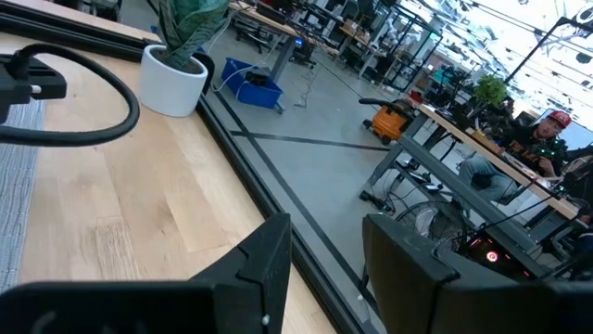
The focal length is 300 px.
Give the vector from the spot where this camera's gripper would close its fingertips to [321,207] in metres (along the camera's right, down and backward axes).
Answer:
(0.147, 0.270, -2.092)

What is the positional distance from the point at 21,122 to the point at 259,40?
4567 millimetres

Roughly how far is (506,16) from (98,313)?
5.394 metres

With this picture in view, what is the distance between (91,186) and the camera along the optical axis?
306 mm

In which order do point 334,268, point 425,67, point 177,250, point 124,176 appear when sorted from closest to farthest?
point 177,250 < point 124,176 < point 334,268 < point 425,67

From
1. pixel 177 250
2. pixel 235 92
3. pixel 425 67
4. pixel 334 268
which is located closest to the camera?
pixel 177 250

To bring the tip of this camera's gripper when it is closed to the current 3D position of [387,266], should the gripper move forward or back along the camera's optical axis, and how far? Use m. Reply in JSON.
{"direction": "back", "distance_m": 0.027}

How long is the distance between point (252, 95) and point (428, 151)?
5.725 feet

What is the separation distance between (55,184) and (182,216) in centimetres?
12.2

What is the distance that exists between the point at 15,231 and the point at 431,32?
17.995ft

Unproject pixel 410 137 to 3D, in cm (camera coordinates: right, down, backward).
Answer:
(99.4, -27.1, -269.3)

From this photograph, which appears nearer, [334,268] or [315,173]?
[334,268]

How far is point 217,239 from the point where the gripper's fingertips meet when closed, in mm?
253

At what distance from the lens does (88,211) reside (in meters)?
0.283

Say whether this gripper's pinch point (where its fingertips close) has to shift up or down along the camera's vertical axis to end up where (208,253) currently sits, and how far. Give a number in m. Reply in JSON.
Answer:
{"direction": "down", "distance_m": 0.071}

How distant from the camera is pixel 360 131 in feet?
13.423

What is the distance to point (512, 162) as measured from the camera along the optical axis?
196.7 cm

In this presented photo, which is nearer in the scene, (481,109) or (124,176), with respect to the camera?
(124,176)

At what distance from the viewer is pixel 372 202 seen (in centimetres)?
265.0

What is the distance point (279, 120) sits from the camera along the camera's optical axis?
305.0cm

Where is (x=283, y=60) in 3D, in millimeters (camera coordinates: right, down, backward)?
(-164, -1131, -3162)

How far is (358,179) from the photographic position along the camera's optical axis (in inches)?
113.00

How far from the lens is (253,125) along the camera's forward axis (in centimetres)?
268.1

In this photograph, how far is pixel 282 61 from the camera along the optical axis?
3.174 meters

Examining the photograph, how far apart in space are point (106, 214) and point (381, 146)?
156.98 inches

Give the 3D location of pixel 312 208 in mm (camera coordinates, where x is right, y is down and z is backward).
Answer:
(94, 287, -2138)

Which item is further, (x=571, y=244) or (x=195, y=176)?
(x=571, y=244)
